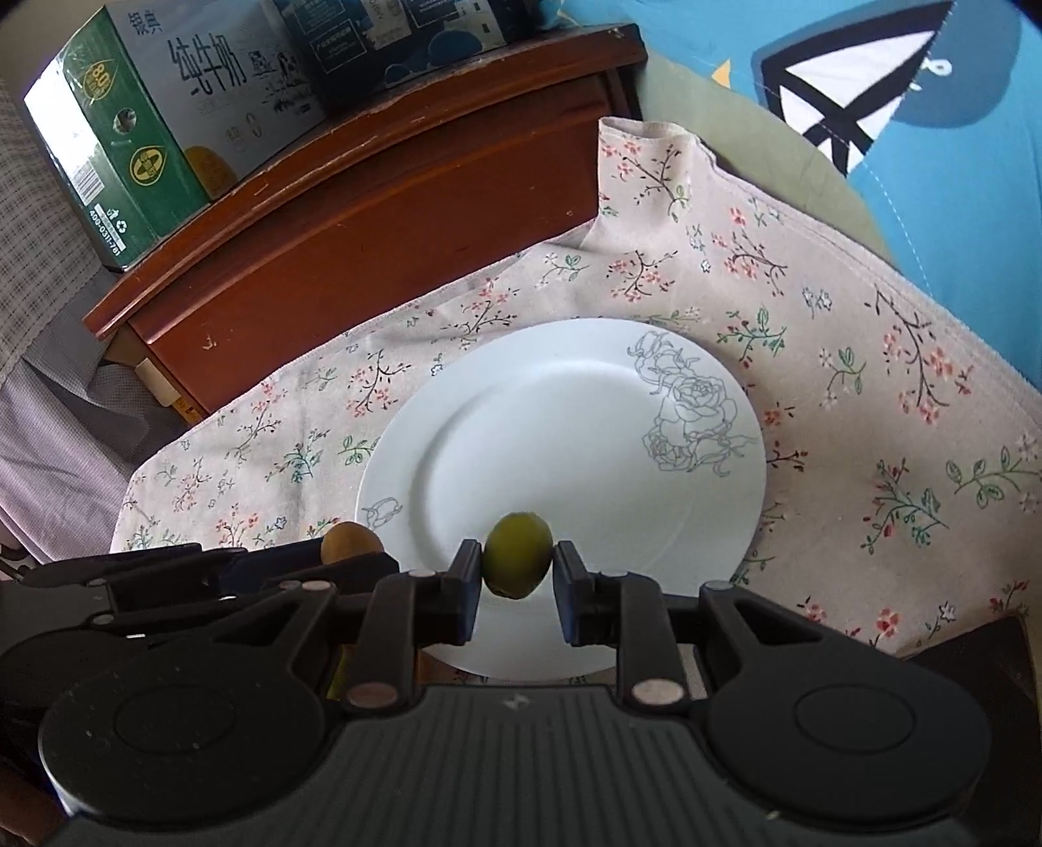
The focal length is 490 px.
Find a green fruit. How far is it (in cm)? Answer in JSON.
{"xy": [515, 559], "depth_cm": 13.6}
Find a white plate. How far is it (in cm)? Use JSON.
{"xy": [613, 430], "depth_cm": 24.2}
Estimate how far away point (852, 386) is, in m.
0.184
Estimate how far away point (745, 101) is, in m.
0.169
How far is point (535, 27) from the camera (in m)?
0.385
